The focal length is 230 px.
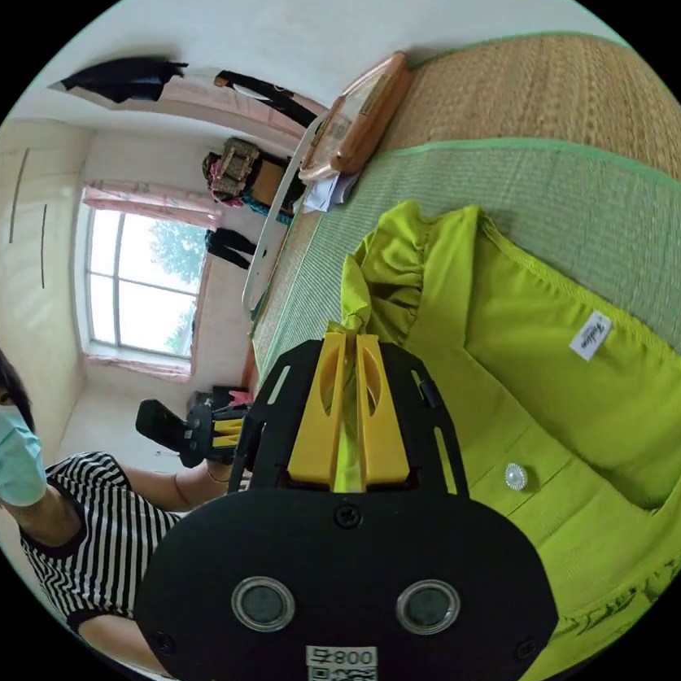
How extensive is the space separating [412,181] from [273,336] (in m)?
0.565

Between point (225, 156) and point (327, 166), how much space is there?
1.765 meters

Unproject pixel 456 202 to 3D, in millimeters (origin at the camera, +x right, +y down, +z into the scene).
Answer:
(119, -142, 192)

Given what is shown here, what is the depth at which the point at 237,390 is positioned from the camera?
12.145 feet

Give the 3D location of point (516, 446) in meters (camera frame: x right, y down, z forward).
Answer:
(0.119, 0.073, 0.117)

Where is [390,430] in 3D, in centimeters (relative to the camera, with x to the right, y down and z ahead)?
(1.6, 3.0, 7.0)

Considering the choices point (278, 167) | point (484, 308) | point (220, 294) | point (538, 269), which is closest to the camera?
point (538, 269)

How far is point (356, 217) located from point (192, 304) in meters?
3.255

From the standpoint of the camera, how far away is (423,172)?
234 mm

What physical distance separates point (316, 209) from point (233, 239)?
2284mm

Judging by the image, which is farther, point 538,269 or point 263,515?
point 538,269

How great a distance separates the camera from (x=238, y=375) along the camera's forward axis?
359.1 cm

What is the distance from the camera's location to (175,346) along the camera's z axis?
303.8cm

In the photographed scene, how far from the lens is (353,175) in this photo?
1.291 ft

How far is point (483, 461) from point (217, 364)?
12.580 ft

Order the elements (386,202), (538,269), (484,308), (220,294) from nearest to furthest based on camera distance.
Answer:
1. (538,269)
2. (484,308)
3. (386,202)
4. (220,294)

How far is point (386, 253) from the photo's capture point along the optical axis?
24.7cm

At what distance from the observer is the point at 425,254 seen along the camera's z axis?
207 mm

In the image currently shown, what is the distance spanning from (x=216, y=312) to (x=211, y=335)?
1.257 feet

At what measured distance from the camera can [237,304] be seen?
9.719 ft

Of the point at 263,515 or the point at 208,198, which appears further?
the point at 208,198

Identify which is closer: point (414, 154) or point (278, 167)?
point (414, 154)

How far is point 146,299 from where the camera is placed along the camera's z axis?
2.509 m
